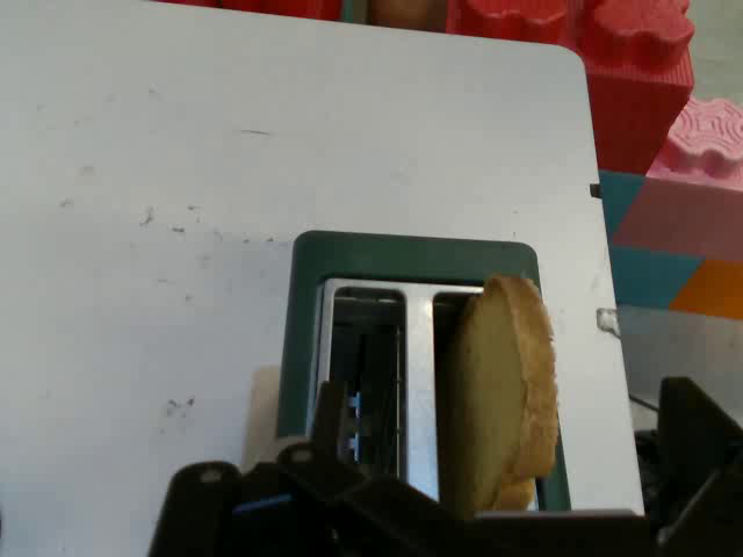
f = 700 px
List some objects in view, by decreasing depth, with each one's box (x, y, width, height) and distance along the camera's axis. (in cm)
pink toy block: [612, 99, 131, 163], 97.7 cm
red toy block: [447, 0, 247, 175], 84.4 cm
bread slice: [438, 275, 120, 244], 28.0 cm

